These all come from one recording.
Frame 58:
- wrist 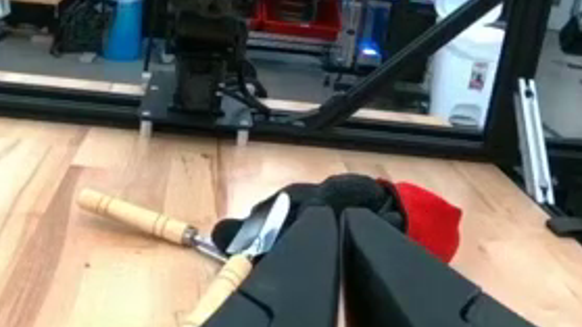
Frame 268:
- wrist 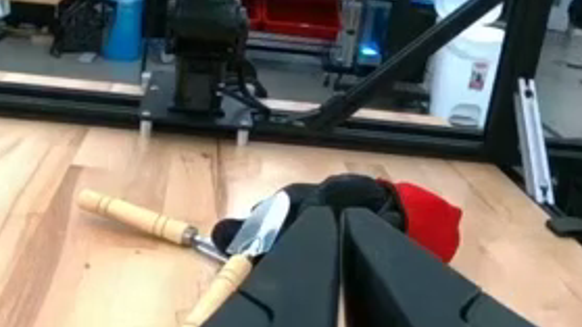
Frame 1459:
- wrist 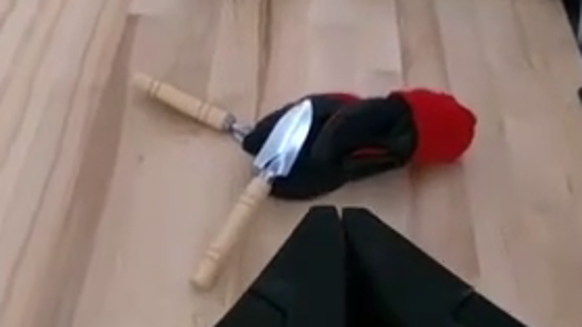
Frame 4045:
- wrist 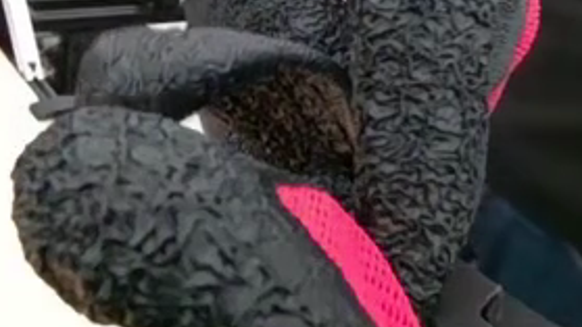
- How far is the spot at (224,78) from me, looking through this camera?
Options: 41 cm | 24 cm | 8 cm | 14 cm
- 8 cm
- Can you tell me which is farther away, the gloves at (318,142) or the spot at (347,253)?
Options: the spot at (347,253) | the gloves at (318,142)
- the gloves at (318,142)
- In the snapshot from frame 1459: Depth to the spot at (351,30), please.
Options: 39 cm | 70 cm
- 70 cm
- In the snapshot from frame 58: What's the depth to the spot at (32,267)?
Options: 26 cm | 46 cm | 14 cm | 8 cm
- 46 cm
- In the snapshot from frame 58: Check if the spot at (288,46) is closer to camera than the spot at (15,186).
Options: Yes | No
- No
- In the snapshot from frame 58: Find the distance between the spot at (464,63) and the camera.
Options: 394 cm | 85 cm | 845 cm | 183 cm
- 394 cm
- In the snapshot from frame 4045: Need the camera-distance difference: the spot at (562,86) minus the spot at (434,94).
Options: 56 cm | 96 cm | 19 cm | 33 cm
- 56 cm
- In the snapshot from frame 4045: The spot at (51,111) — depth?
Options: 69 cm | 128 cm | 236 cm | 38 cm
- 69 cm
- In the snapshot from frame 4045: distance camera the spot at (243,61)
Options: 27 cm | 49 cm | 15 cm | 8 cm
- 8 cm
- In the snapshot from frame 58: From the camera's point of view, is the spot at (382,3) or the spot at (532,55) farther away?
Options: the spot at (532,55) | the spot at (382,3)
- the spot at (382,3)
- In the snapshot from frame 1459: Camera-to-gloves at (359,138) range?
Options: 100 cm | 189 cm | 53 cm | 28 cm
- 53 cm
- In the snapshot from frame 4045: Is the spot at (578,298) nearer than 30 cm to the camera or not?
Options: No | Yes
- No
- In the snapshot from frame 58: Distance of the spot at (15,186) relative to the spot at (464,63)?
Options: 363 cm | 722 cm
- 363 cm
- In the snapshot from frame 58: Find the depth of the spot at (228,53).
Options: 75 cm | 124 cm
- 75 cm
